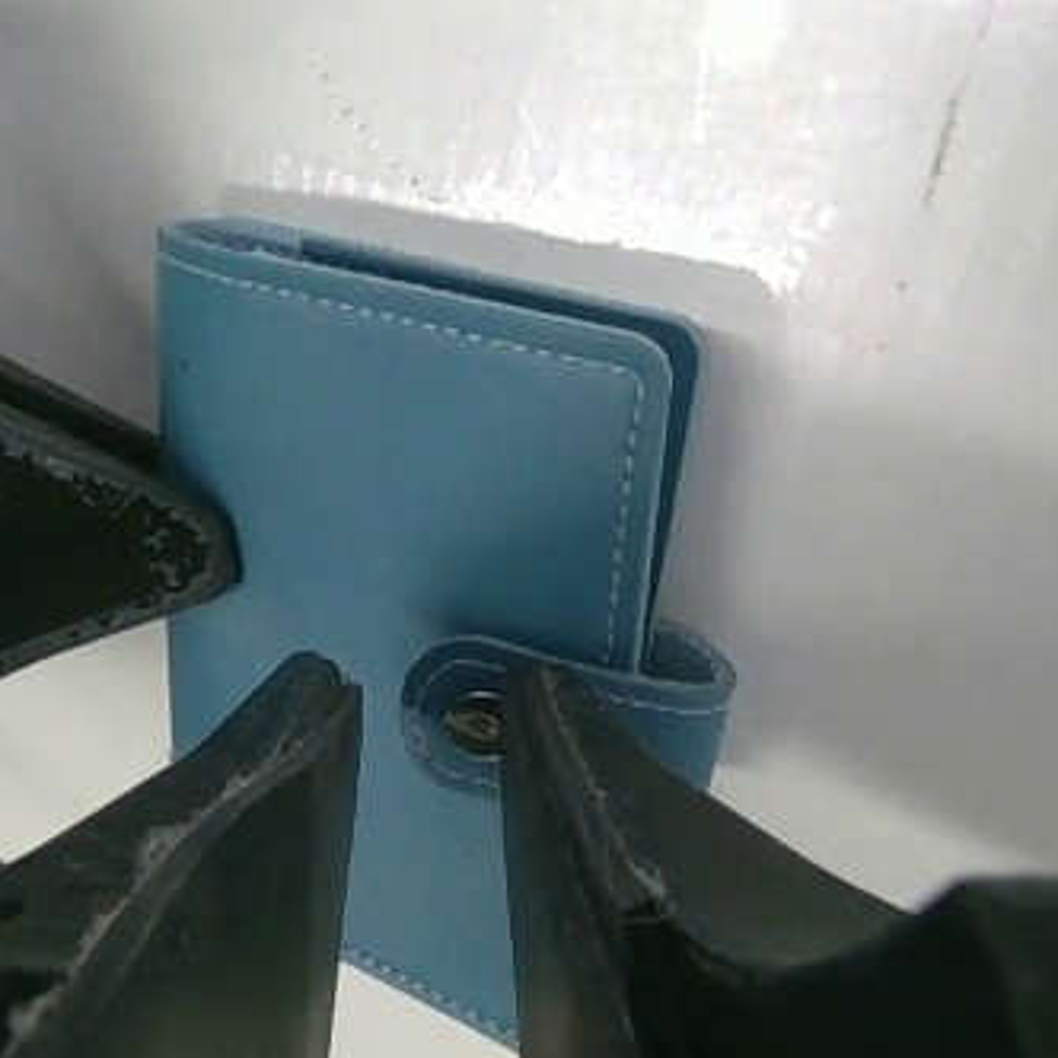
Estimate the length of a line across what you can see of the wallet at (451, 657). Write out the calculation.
True size ≈ 10.8 cm
Endpoints: (440, 265), (462, 1017)
Size in the image = √((462 - 440)² + (1017 - 265)²) = 752 px
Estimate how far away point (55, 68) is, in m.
0.184
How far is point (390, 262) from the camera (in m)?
0.157
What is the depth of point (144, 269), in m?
0.189
